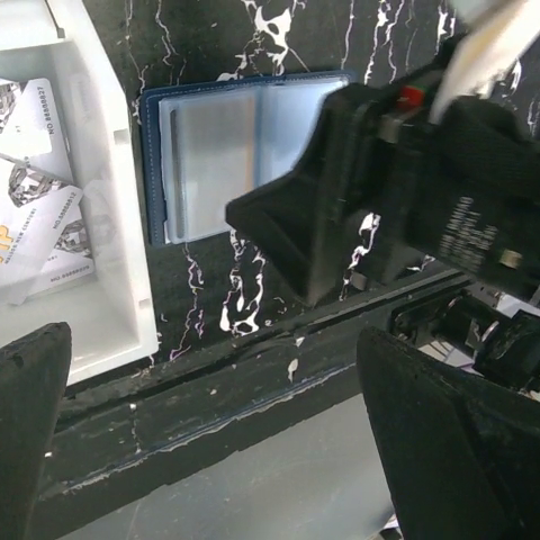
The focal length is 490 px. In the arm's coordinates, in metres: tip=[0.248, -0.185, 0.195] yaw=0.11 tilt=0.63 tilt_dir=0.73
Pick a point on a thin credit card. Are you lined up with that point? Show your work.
Thin credit card: at (14, 224)
Spot straight below the gripper: (63, 177)
Error right in the picture ≈ -0.031 m
Error up in the picture ≈ -0.022 m
Picture right, in the arm's axes = (cos(yaw), sin(yaw)) = (cos(0.11), sin(0.11)) = (0.994, 0.110)
Picture up, in the arm's axes = (-sin(yaw), cos(yaw)) = (-0.110, 0.994)
Move = error right · picture right + error up · picture up = -0.031 · (0.994, 0.110) + (-0.022) · (-0.110, 0.994) = (-0.028, -0.025) m
New position = tip + move = (0.248, -0.185) + (-0.028, -0.025) = (0.220, -0.210) m
Distance to move = √((-0.028)² + (-0.025)²) = 0.038 m
Lined up (within 0.02 m)? 0.038 ≥ 0.02, so no
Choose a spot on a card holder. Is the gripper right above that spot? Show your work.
Card holder: at (225, 129)
Spot straight below the gripper: (63, 177)
Error right in the picture ≈ 0.105 m
Error up in the picture ≈ 0.014 m
Picture right, in the arm's axes = (cos(yaw), sin(yaw)) = (cos(0.11), sin(0.11)) = (0.994, 0.110)
Picture up, in the arm's axes = (-sin(yaw), cos(yaw)) = (-0.110, 0.994)
Move = error right · picture right + error up · picture up = 0.105 · (0.994, 0.110) + 0.014 · (-0.110, 0.994) = (0.103, 0.025) m
New position = tip + move = (0.248, -0.185) + (0.103, 0.025) = (0.351, -0.160) m
Distance to move = √(0.103² + 0.025²) = 0.106 m
Lined up (within 0.02 m)? 0.106 ≥ 0.02, so no
